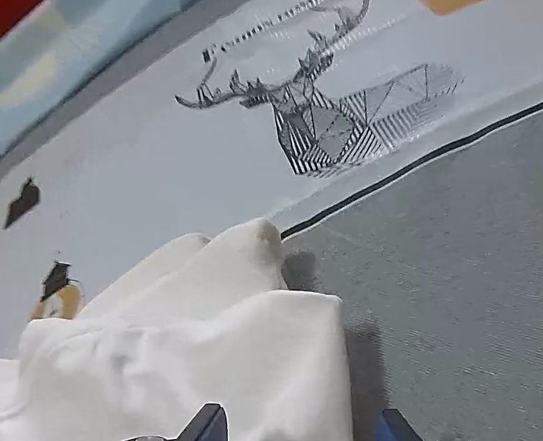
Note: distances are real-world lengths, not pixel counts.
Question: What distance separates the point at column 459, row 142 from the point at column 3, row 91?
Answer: It's about 27.5 inches.

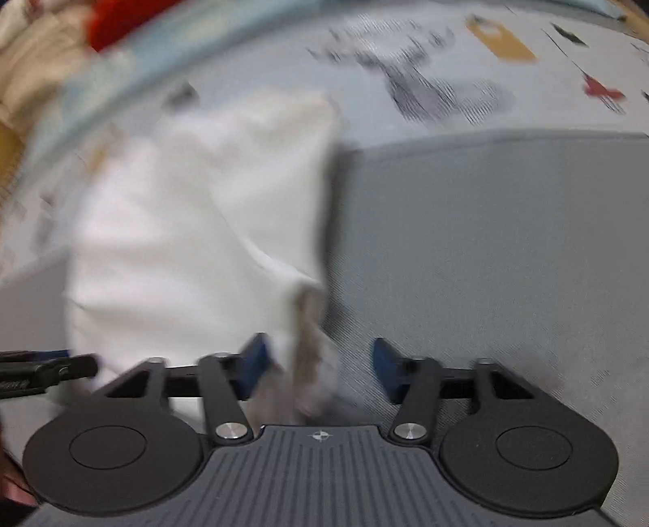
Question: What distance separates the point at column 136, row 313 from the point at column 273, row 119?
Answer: It's about 5.9 inches.

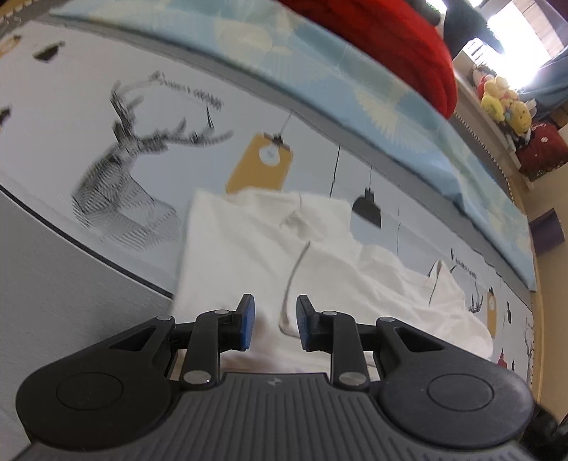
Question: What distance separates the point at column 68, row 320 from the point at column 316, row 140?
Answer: It's about 16.1 inches.

